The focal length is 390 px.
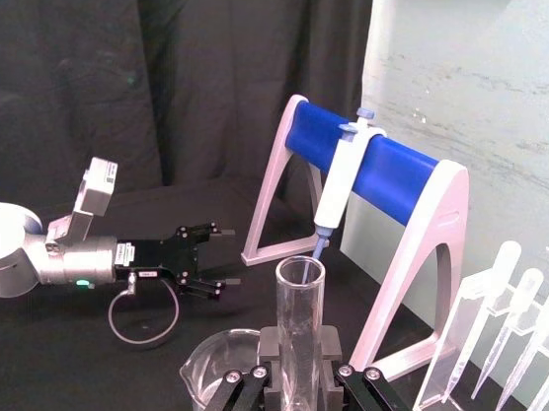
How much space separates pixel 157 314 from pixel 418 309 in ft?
2.264

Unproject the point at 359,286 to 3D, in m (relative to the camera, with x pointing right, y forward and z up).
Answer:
(0.137, 0.623, -0.131)

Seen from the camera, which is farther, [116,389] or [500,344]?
[116,389]

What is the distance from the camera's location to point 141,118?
31.54 inches

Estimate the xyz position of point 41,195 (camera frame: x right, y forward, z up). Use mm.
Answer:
(-476, 785, 20)

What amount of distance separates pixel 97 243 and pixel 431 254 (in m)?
0.734

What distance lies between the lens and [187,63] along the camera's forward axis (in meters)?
0.801

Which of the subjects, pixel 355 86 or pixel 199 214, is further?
pixel 355 86

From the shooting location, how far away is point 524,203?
68.4cm

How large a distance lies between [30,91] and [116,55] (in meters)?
0.164

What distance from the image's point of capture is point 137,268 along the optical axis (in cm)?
45.2

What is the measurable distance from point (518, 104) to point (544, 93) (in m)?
0.042

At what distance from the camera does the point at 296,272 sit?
14.1 centimetres

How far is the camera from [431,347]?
499 millimetres

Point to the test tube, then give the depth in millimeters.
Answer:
[300,317], 134 millimeters

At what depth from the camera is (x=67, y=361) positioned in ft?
1.505

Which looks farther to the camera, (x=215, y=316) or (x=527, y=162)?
(x=527, y=162)

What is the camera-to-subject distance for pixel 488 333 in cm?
73.8
